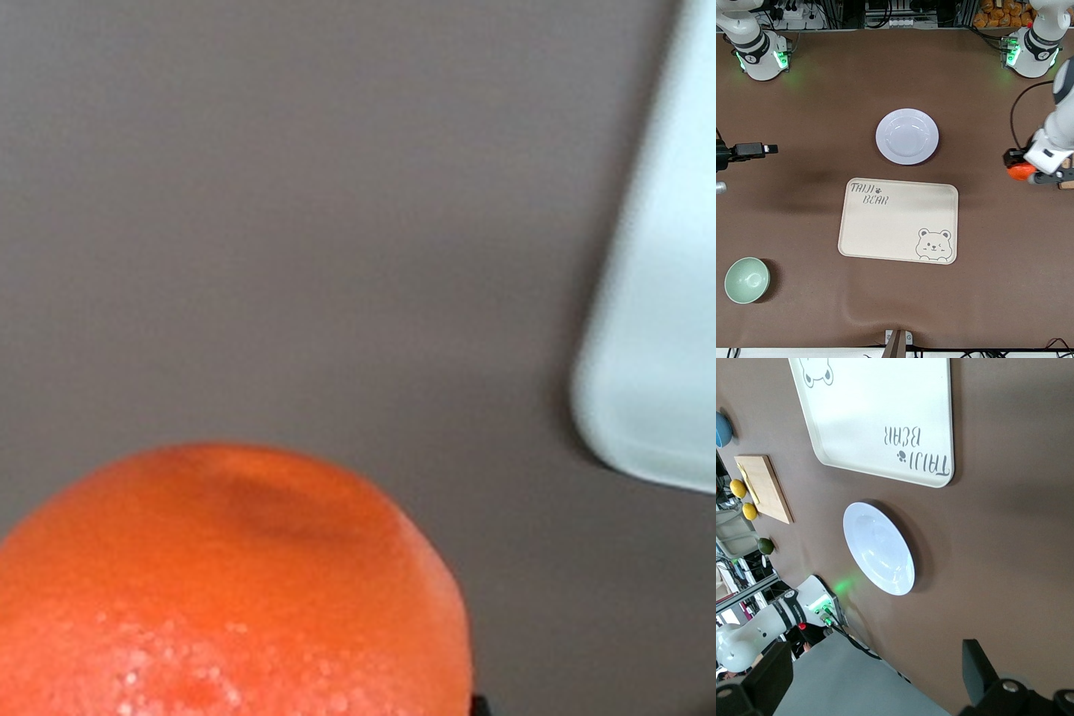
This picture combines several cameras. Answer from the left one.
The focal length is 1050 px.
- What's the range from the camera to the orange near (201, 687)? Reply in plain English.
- Maybe 11.9 centimetres.
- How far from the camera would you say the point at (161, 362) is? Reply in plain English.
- The camera is 37.4 centimetres from the point at (161, 362).
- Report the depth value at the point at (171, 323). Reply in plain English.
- Approximately 37.1 centimetres.
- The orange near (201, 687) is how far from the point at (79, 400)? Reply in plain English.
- I get 26.9 centimetres.
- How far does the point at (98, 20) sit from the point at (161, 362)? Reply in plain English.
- They're about 11.9 centimetres apart.
